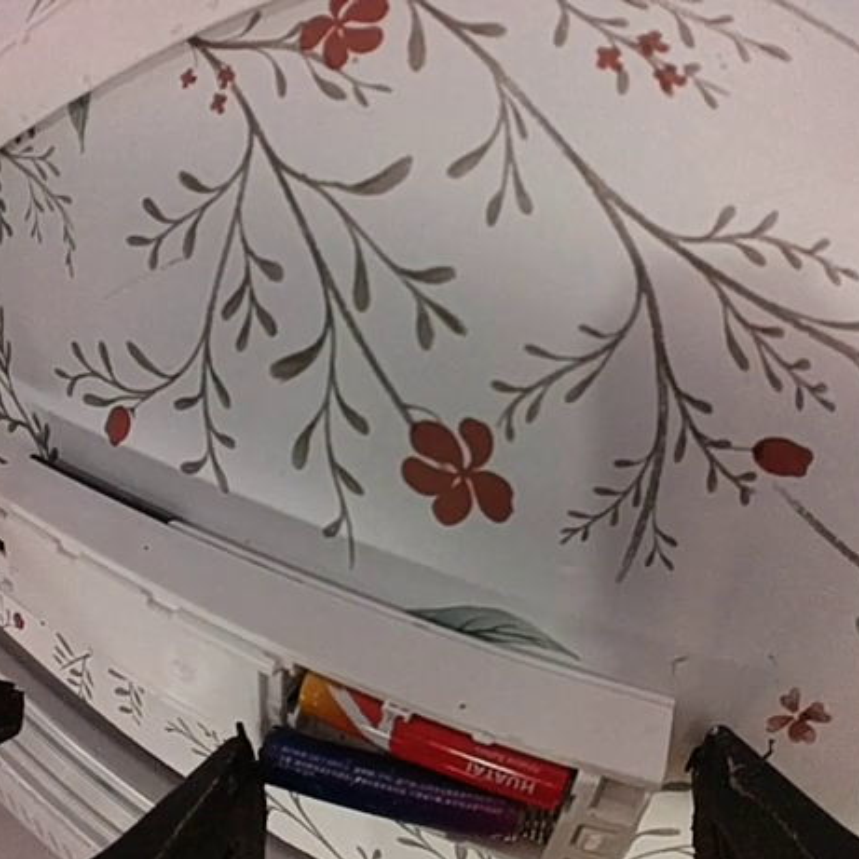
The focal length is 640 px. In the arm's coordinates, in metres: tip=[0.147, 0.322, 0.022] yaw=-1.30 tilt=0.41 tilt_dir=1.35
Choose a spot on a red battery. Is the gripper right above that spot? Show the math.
Red battery: pixel (425, 744)
Spot straight below the gripper: (477, 768)
Error right in the picture ≈ -0.005 m
Error up in the picture ≈ 0.012 m
Picture right, in the arm's axes = (cos(yaw), sin(yaw)) = (cos(-1.30), sin(-1.30)) = (0.267, -0.964)
Picture up, in the arm's axes = (-sin(yaw), cos(yaw)) = (0.964, 0.267)
Move = error right * picture right + error up * picture up = -0.005 * (0.267, -0.964) + 0.012 * (0.964, 0.267) = (0.010, 0.008) m
Goal = tip + move = (0.147, 0.322) + (0.010, 0.008) = (0.157, 0.330) m
Length of the move = sqrt(0.010^2 + 0.008^2) = 0.013 m
Lined up (within 0.02 m)? 0.013 < 0.02, so yes
